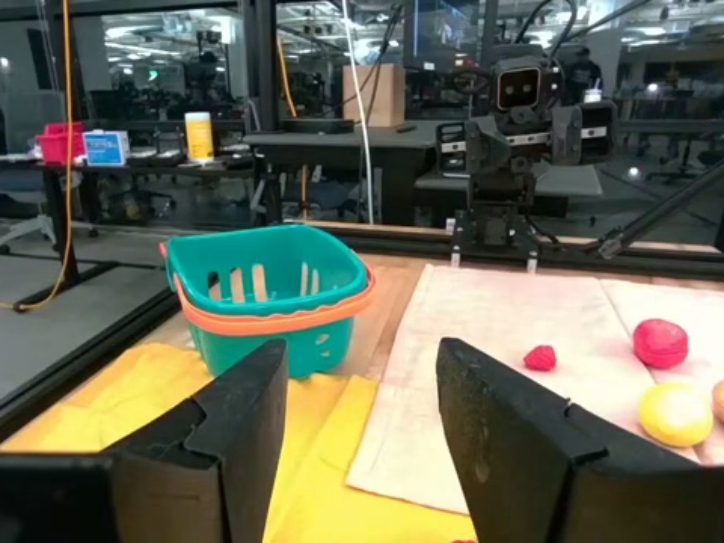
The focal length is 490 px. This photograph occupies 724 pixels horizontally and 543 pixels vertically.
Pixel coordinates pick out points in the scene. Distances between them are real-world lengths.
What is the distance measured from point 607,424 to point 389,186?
3.334 feet

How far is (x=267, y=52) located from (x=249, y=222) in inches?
103.22

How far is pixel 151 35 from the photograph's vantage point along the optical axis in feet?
11.140

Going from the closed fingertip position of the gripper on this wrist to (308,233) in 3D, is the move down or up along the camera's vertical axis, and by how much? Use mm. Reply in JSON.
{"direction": "up", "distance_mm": 62}

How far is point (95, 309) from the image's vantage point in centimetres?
236.2

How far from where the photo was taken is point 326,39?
10.626 ft

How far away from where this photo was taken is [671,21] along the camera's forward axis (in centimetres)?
319.1

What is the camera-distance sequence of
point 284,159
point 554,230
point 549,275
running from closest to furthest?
point 549,275, point 554,230, point 284,159

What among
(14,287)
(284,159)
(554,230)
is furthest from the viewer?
(14,287)

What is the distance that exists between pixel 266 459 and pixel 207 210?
3.874m

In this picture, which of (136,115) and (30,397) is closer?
(30,397)

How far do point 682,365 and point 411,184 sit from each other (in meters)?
0.675

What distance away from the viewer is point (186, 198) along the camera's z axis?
3751 mm

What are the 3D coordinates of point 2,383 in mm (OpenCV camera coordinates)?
(-1378, 430, 1739)

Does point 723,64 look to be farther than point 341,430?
Yes

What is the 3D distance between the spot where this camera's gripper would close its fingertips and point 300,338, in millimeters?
289

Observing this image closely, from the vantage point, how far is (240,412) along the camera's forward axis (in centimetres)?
6.9

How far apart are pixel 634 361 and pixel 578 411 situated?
0.461 m

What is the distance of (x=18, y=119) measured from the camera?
3.322 metres

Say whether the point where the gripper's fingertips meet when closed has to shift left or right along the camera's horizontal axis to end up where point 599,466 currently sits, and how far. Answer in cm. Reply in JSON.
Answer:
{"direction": "right", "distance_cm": 2.6}

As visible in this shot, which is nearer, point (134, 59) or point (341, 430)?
point (341, 430)

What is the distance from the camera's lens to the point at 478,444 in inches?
3.29

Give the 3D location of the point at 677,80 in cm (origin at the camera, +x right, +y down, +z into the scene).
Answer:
(199.8, -121.4, 327.3)

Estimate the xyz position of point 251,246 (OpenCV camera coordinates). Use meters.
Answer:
(-0.129, -0.029, 0.556)

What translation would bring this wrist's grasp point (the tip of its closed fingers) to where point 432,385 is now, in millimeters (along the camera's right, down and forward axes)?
(58, 77, 313)

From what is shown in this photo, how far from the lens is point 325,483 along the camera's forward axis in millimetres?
311

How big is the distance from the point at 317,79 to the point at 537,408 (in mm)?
3516
